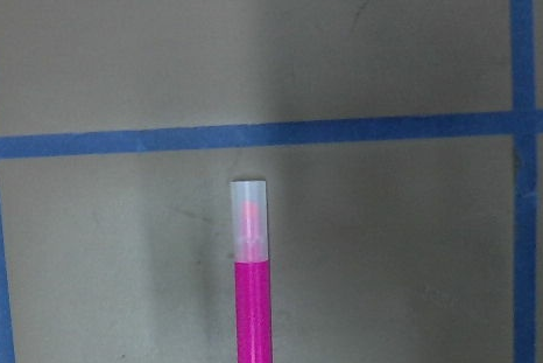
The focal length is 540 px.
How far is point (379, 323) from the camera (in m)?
0.243
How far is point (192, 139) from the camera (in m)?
0.234
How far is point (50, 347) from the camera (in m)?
0.248
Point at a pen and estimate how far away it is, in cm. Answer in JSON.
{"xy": [248, 194], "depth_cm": 22.8}
